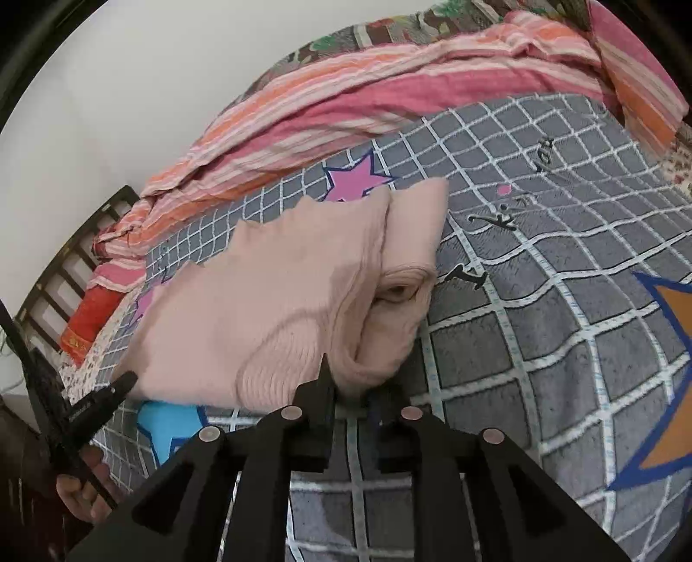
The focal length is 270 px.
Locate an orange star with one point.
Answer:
(666, 432)

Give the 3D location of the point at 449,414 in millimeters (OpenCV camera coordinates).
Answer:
(44, 53, 105)

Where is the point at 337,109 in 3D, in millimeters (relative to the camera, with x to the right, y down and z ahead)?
(-21, -287, 340)

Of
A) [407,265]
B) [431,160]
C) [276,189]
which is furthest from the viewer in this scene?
[276,189]

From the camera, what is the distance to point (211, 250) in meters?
0.447

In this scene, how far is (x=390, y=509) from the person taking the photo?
3.54 inches

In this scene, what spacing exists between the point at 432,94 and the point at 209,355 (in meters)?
0.418

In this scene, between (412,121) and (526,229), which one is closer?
(526,229)

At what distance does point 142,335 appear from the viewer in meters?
0.249

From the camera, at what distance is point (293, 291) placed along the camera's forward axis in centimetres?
17.4

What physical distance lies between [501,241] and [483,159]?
152mm

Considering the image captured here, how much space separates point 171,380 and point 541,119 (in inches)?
19.05

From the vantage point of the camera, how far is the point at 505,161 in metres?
0.232

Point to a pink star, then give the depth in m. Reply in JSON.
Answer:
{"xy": [355, 182], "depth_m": 0.340}

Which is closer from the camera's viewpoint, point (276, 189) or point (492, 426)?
point (492, 426)

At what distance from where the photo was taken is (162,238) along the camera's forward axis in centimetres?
58.7

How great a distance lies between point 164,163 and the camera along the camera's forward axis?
80.7 cm

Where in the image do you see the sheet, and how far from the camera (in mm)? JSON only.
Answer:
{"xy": [541, 324], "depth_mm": 107}

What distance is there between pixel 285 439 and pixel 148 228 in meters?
0.808

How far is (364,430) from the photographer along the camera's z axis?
0.117m
